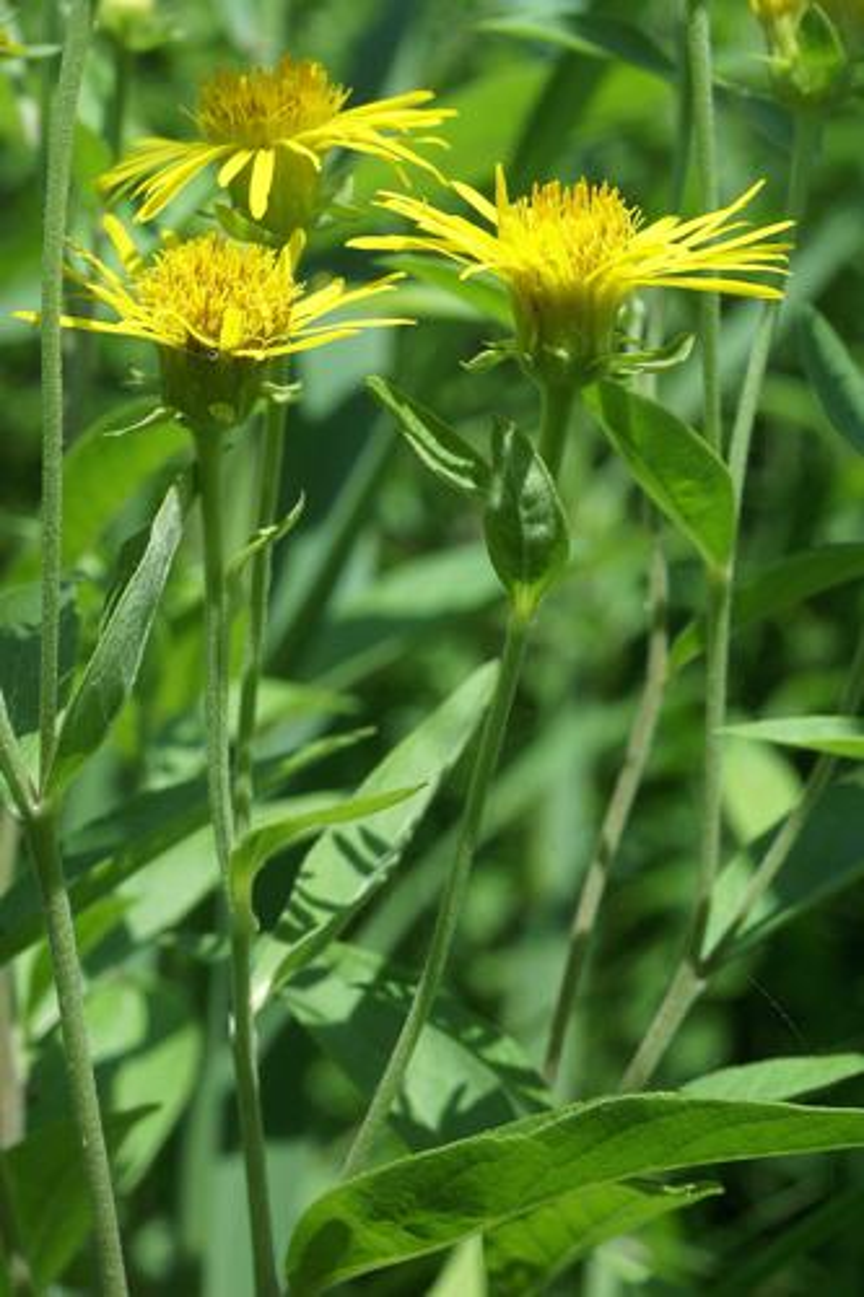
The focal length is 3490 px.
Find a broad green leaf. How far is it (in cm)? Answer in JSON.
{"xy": [364, 846], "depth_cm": 37.6}
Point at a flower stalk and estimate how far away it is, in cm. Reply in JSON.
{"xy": [450, 891], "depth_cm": 33.9}
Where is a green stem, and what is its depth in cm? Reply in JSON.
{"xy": [720, 667], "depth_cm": 37.1}
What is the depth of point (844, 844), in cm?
40.5
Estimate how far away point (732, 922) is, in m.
0.389
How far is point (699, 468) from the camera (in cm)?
35.9
